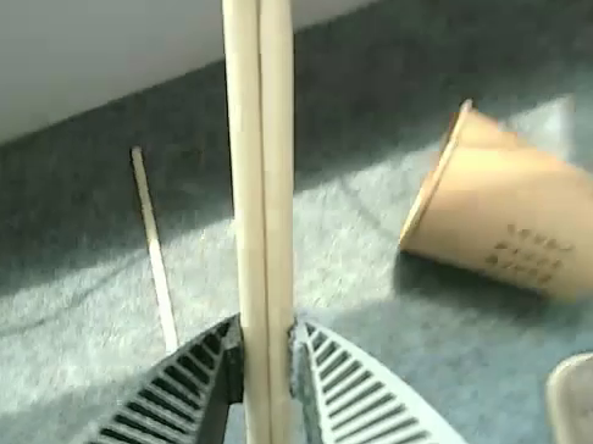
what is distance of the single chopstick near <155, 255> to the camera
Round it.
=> 32 cm.
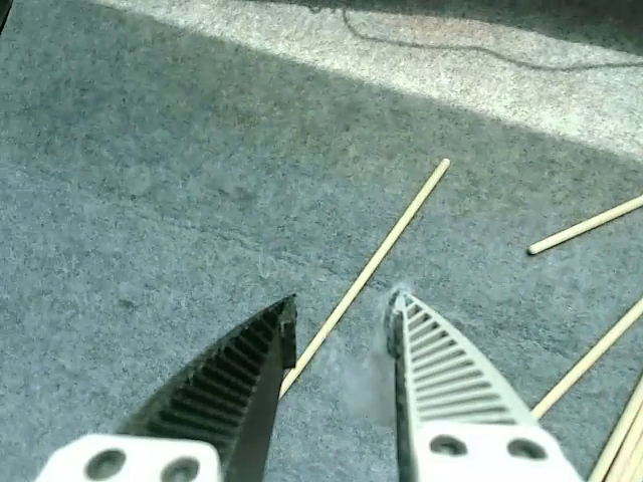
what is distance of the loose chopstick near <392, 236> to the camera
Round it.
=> 28 cm.
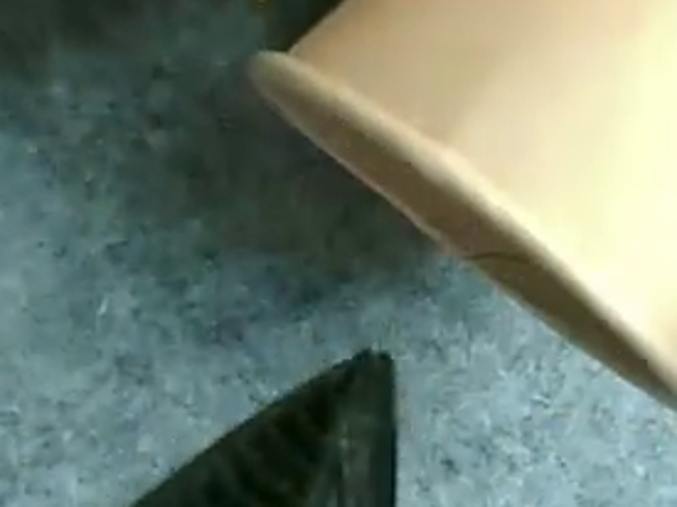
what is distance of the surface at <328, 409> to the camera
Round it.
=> 12 cm.
